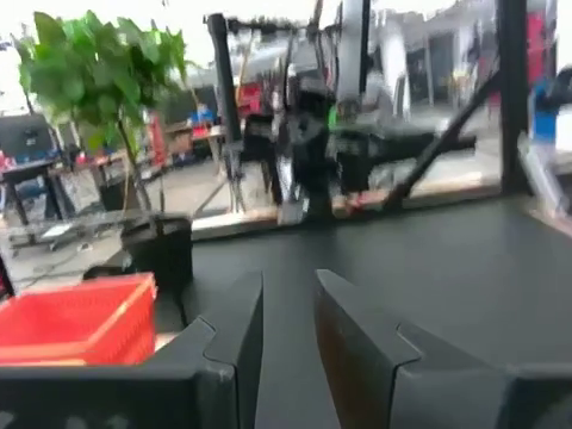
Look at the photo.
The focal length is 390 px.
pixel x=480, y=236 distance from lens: 20.3 in
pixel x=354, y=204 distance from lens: 27.9 in
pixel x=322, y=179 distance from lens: 27.7 in
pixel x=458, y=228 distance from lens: 21.7 in
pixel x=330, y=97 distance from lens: 23.6 in
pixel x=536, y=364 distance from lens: 12.3 in
